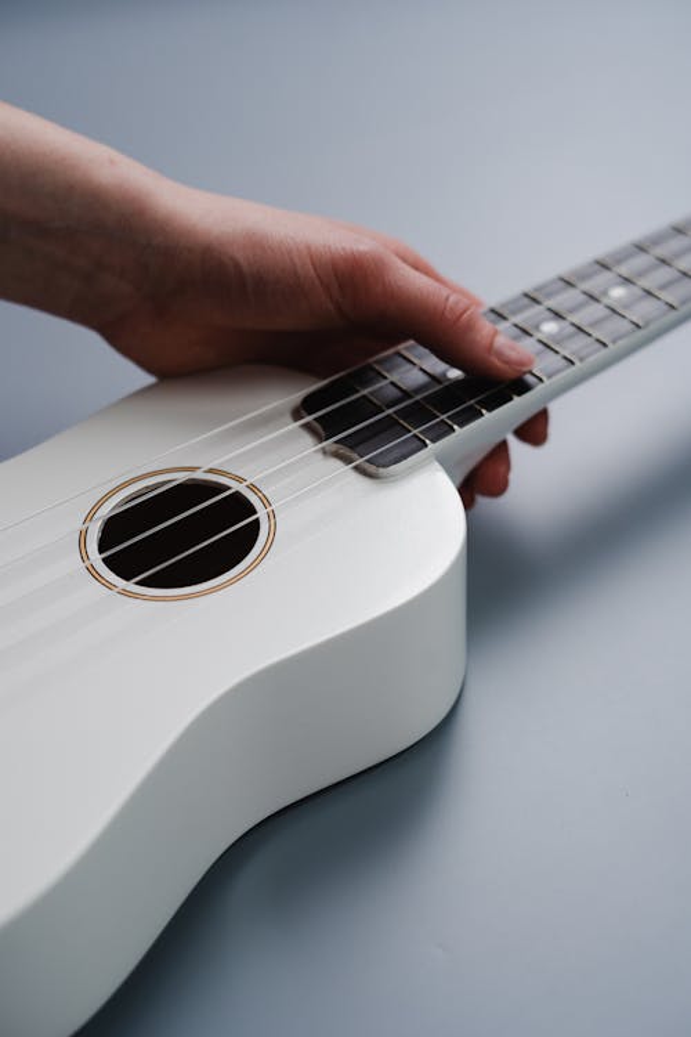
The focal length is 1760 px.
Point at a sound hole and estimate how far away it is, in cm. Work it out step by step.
Location: (180, 534)
Opposite edges: (98, 550), (257, 519)
Size in pixels = sqrt((257 - 98)**2 + (550 - 519)**2) = 162 px
Physical size ~ 4.7 cm
Depth = focal length * physical size / size in pixels = 1760 * 4.7 / 162 = 51.1 cm
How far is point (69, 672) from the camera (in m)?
0.449
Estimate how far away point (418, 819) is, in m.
0.490
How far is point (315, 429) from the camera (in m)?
0.516
